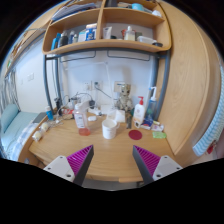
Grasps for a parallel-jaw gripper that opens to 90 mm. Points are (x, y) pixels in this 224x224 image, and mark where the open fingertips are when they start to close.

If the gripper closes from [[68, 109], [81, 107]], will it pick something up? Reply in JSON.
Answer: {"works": false, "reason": "finger_hits_object"}

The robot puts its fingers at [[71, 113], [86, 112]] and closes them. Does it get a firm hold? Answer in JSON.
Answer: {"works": false, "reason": "slips"}

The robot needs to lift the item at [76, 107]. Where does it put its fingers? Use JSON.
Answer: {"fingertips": [[72, 112], [86, 109]]}

